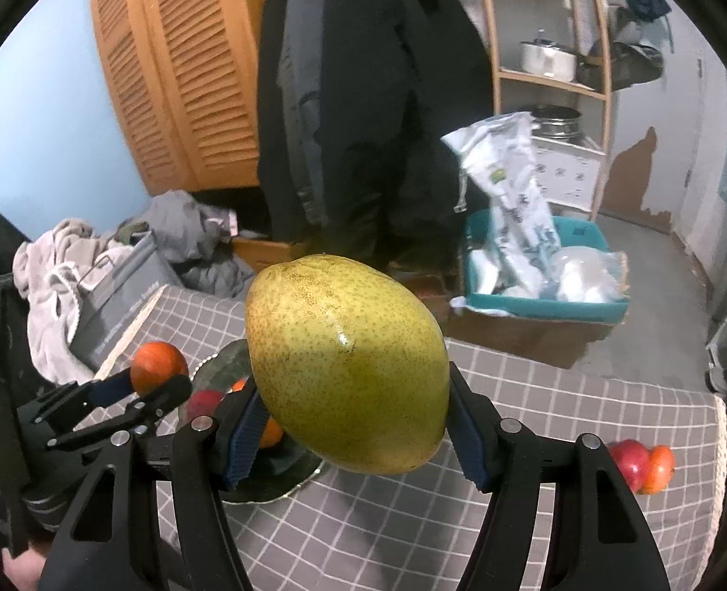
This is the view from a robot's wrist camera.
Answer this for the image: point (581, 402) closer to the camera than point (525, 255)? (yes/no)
yes

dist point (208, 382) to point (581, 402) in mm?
528mm

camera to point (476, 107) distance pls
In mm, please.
507mm

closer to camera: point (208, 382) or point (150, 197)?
point (208, 382)

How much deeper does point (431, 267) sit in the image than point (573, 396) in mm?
560mm

